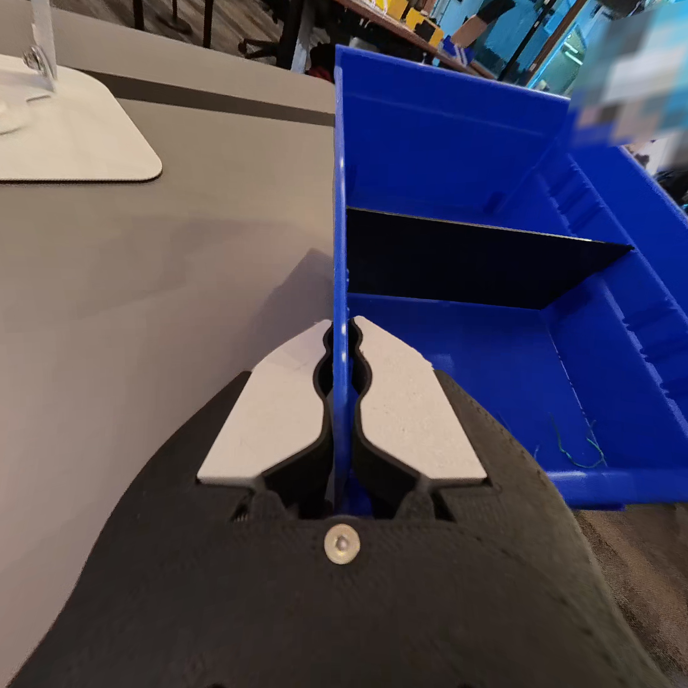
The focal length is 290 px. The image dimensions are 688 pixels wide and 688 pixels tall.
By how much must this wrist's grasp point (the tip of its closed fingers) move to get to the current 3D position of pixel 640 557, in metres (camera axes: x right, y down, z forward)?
(1.267, 0.922, 1.090)

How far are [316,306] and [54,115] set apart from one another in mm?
264

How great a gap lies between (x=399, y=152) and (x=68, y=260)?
264mm

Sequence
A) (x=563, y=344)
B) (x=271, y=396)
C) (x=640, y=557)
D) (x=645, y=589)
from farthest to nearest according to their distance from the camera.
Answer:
1. (x=640, y=557)
2. (x=645, y=589)
3. (x=563, y=344)
4. (x=271, y=396)

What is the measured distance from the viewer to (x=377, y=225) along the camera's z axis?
16.9cm

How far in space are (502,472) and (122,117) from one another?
1.312ft

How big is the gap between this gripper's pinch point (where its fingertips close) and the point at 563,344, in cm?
19.4

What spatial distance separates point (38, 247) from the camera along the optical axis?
17.7cm

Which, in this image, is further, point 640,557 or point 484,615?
point 640,557

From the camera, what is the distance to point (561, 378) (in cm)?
22.1

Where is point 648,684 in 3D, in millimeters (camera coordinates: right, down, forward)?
(41, 46, 39)

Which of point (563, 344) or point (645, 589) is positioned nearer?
point (563, 344)

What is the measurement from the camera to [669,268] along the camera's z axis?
174 millimetres

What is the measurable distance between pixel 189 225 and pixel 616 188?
32.4 centimetres

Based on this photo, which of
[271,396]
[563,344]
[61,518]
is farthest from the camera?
[563,344]

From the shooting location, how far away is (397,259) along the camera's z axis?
0.19 meters

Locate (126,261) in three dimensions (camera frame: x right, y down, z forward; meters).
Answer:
(-0.148, -0.057, 0.197)

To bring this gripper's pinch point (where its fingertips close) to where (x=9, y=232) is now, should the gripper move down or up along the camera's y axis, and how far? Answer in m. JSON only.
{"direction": "up", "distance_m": 0.057}

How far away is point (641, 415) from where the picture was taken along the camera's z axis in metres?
0.18

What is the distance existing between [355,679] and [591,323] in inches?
10.13

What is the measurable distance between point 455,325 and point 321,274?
12.8 centimetres

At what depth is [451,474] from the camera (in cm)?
6.4

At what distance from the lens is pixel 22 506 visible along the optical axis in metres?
0.12

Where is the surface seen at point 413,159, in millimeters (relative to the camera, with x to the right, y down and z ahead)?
(63, -169, 264)

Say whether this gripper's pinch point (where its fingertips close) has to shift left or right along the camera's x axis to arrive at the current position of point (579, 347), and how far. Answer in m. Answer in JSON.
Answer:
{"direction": "right", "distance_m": 0.177}

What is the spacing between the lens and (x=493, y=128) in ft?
0.81

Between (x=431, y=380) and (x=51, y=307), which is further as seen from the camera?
(x=51, y=307)
